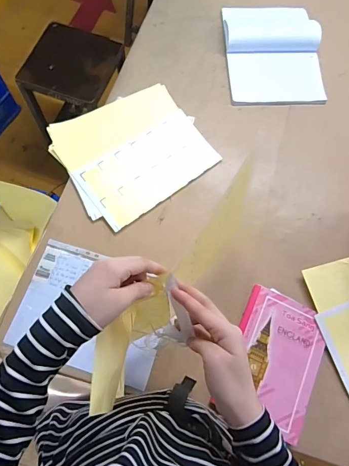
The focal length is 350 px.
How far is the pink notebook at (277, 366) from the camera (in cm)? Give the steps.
Edges: (254, 285), (296, 445)
True size ~ 33.3 cm
Apparent size = sqrt((296 - 254)**2 + (445 - 285)**2) = 165 px
Distance = focal length * true size / apparent size = 350 * 33.3 / 165 = 70.6 cm
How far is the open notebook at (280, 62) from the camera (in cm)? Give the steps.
Edges: (225, 56), (318, 56)
True size ~ 26.0 cm
Apparent size = 318 - 225 = 93 px
Distance = focal length * true size / apparent size = 350 * 26.0 / 93 = 97.8 cm
